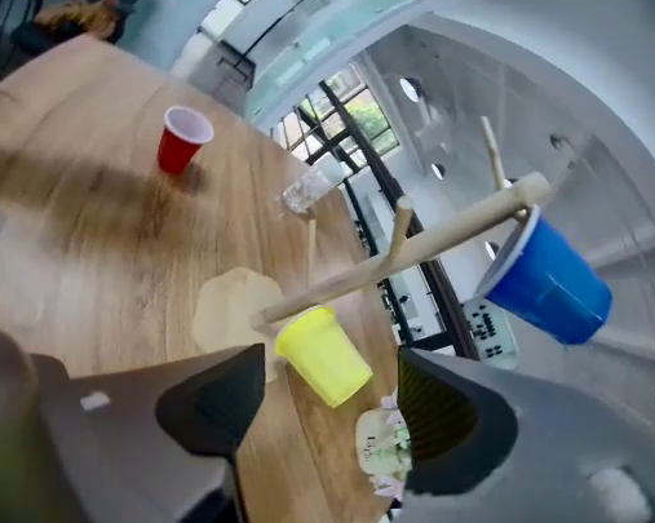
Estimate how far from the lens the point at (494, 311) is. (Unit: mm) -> 5339
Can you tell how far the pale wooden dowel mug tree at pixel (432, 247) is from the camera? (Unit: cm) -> 12.7
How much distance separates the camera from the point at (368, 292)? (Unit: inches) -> 23.7
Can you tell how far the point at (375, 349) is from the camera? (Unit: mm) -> 482
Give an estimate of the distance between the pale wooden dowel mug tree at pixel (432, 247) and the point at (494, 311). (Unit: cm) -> 784.8
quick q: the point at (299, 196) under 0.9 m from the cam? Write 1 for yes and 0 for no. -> 1
